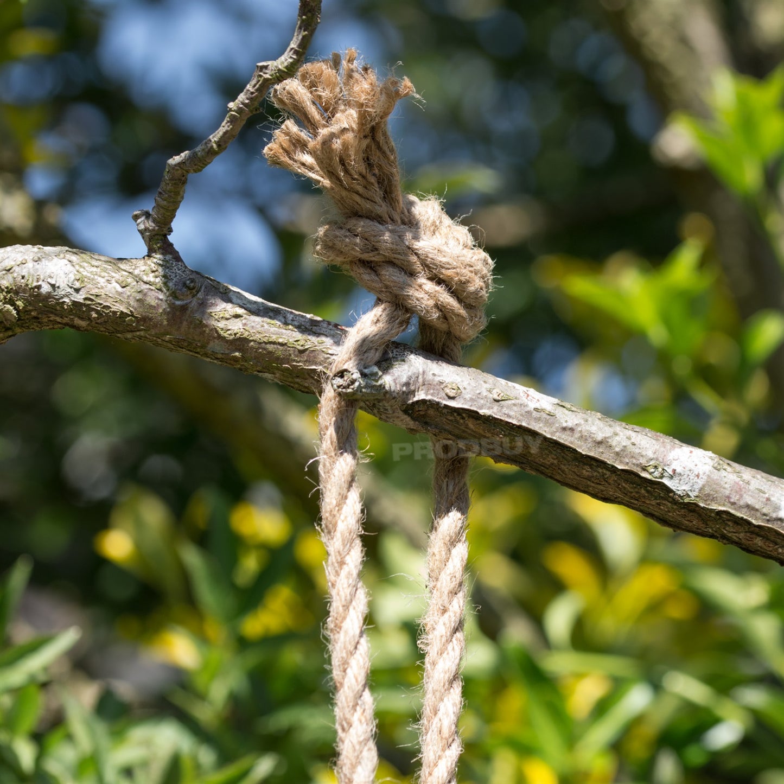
Q1. Which of the two, the rope knot @ (377, 200) or the green leaf @ (543, 709), is further from the camera?
A1. The green leaf

Q2. how big is the rope knot @ (377, 200) lengthwise
A2. 8.3 centimetres

